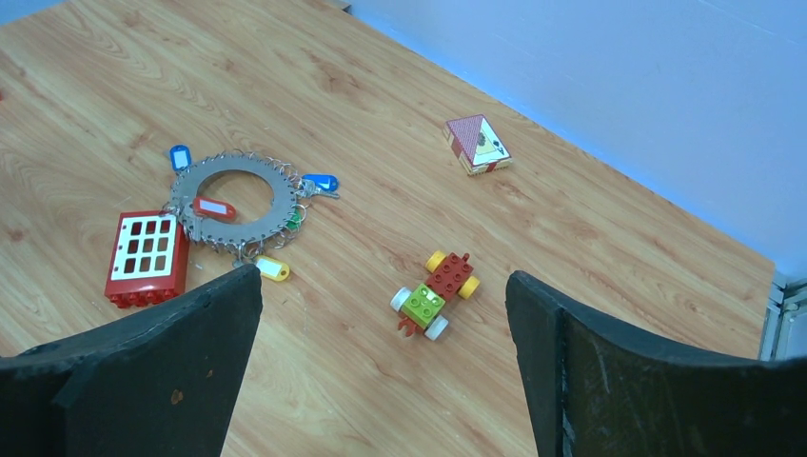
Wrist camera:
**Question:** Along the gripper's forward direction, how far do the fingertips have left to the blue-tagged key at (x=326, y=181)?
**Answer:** To be level with the blue-tagged key at (x=326, y=181), the gripper must still advance 30.1 cm.

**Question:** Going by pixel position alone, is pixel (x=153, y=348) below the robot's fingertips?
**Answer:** Yes.

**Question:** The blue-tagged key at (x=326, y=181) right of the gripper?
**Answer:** no

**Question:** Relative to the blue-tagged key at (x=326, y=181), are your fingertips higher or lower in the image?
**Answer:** In the image, the fingertips appear lower than the blue-tagged key at (x=326, y=181).

